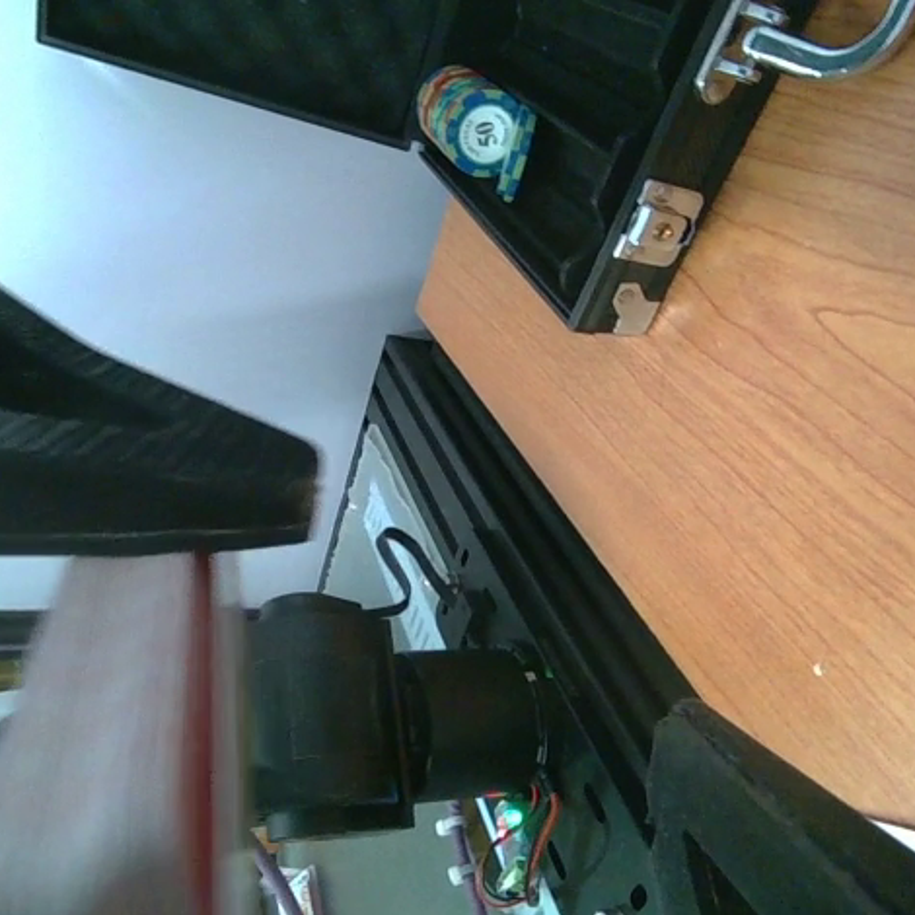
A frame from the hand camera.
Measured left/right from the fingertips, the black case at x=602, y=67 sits 8.4 centimeters to the right.
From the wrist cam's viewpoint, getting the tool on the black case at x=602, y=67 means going up.
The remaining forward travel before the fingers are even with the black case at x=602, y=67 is 27.8 centimeters.
